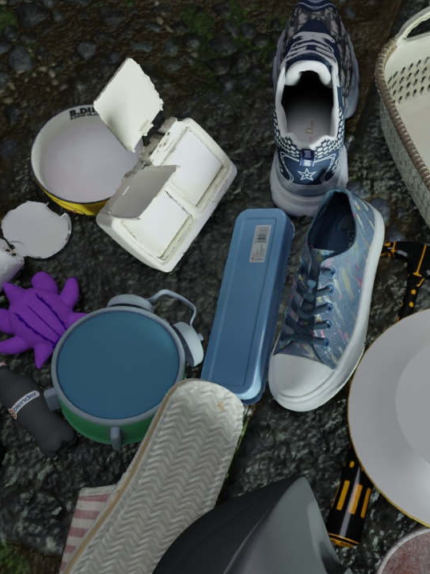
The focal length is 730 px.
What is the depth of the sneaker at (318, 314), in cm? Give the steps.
Opposite edges: (360, 198), (298, 411)
True span across the line of sight ~ 22.1 cm
Span in the image = sqrt((360 - 298)**2 + (411 - 198)**2) = 222 px
Distance from the camera = focal length * true span / span in the image = 730 * 22.1 / 222 = 72.7 cm
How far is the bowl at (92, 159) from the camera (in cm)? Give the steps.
Opposite edges: (106, 125), (47, 196)
True span across the line of sight ~ 9.8 cm
Span in the image = sqrt((106 - 47)**2 + (196 - 125)**2) = 92 px
Distance from the camera = focal length * true span / span in the image = 730 * 9.8 / 92 = 77.8 cm
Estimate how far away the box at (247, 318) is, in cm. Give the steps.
Opposite edges: (279, 209), (243, 402)
True span across the line of sight ~ 20.5 cm
Span in the image = sqrt((279 - 243)**2 + (402 - 209)**2) = 196 px
Distance from the camera = focal length * true span / span in the image = 730 * 20.5 / 196 = 76.4 cm
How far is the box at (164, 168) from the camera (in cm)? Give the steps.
Opposite edges: (95, 99), (211, 215)
True span across the line of sight ~ 16.0 cm
Span in the image = sqrt((211 - 95)**2 + (215 - 99)**2) = 164 px
Distance from the camera = focal length * true span / span in the image = 730 * 16.0 / 164 = 71.2 cm
